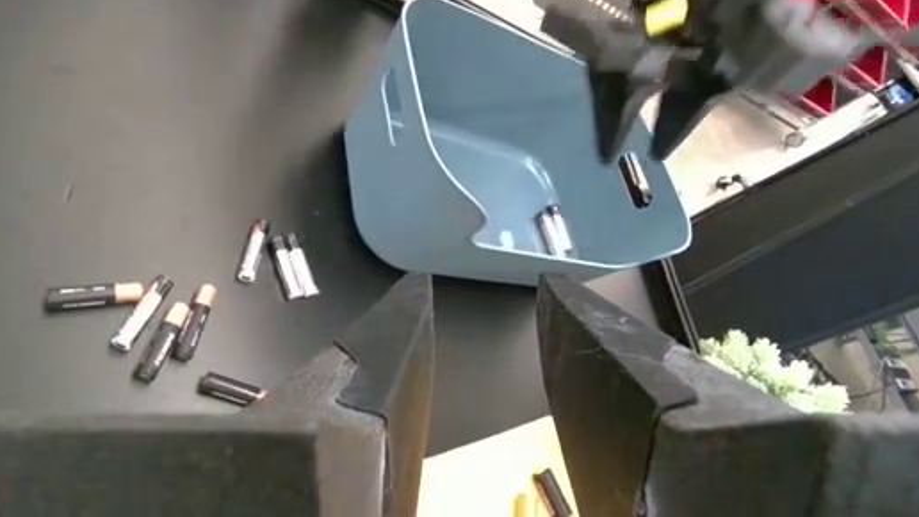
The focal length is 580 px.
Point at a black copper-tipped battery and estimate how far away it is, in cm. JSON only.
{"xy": [218, 385], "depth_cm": 30.8}
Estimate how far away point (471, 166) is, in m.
0.545
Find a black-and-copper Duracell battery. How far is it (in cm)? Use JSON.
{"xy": [159, 348], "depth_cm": 29.9}
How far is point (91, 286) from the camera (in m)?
0.296
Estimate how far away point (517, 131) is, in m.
0.577
